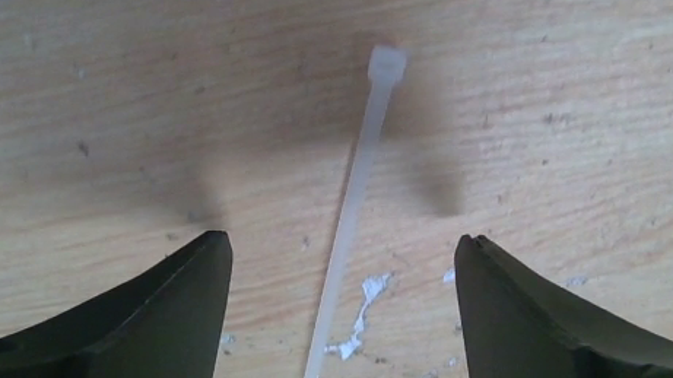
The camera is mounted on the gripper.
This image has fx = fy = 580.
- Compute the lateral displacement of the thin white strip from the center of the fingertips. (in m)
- 0.018 meters to the right
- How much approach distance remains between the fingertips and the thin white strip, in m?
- 0.026 meters
